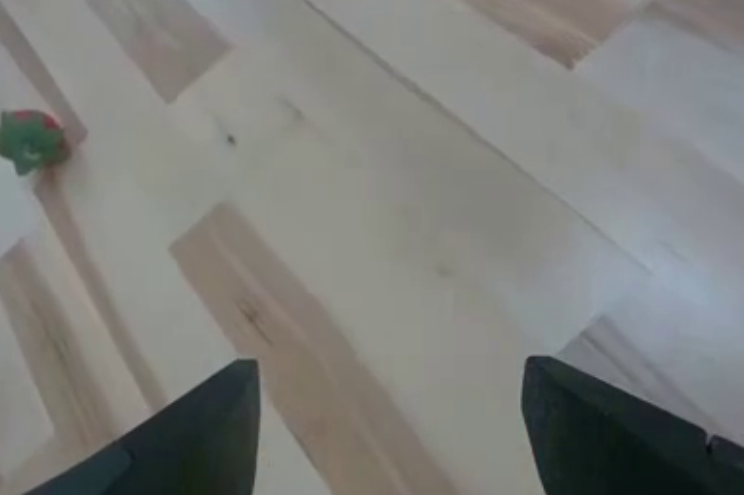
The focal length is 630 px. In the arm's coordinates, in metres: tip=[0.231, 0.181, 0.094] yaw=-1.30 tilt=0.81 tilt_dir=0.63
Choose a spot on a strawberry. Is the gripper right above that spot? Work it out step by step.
Strawberry: at (29, 135)
Where the gripper would land: (485, 451)
Gap right in the picture ≈ -0.217 m
Gap up in the picture ≈ 0.163 m
Picture right, in the arm's axes = (cos(yaw), sin(yaw)) = (cos(-1.30), sin(-1.30)) = (0.267, -0.964)
Picture up, in the arm's axes = (-sin(yaw), cos(yaw)) = (0.964, 0.267)
Move = gap right × picture right + gap up × picture up = -0.217 × (0.267, -0.964) + 0.163 × (0.964, 0.267) = (0.099, 0.253) m
Target = tip + move = (0.231, 0.181) + (0.099, 0.253) = (0.330, 0.434) m
Distance to move = √(0.099² + 0.253²) = 0.272 m
Lined up (within 0.02 m)? 0.272 ≥ 0.02, so no
